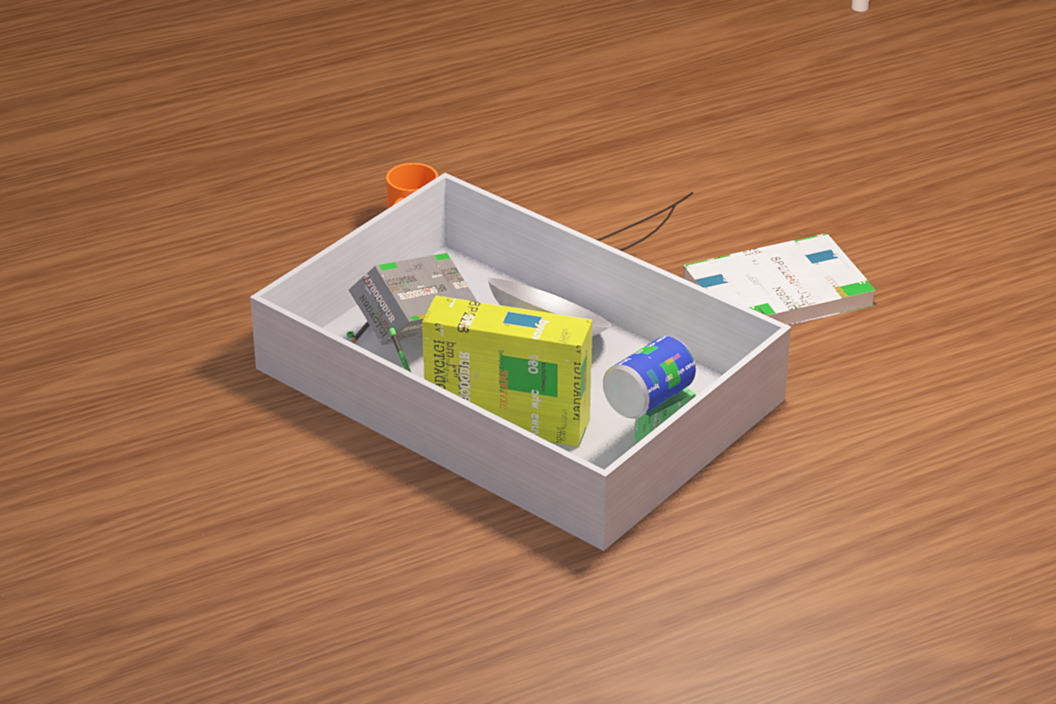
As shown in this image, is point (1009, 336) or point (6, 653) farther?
point (1009, 336)

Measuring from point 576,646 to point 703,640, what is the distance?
152mm

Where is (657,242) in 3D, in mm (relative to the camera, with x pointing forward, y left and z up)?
(3642, -190, 160)

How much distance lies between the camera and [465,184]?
11.636ft

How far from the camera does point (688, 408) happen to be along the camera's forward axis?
10.254ft

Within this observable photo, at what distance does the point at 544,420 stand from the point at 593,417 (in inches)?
3.58

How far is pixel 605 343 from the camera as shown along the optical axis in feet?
11.270

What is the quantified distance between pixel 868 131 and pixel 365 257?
2.929 feet

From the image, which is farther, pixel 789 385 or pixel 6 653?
pixel 789 385

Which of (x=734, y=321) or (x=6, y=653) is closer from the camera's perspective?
(x=6, y=653)

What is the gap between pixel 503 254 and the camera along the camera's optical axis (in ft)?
11.675

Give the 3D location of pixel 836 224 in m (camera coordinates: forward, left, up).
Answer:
(3.681, -0.458, 0.189)

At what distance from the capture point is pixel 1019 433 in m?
3.280

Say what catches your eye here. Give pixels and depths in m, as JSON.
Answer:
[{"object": "can", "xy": [649, 377], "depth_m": 3.136}, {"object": "book", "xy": [787, 280], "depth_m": 3.516}]

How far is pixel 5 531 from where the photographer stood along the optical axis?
10.224 ft

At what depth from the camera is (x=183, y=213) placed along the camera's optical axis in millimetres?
3704

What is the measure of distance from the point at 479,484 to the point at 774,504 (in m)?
0.378

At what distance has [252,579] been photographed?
9.985ft
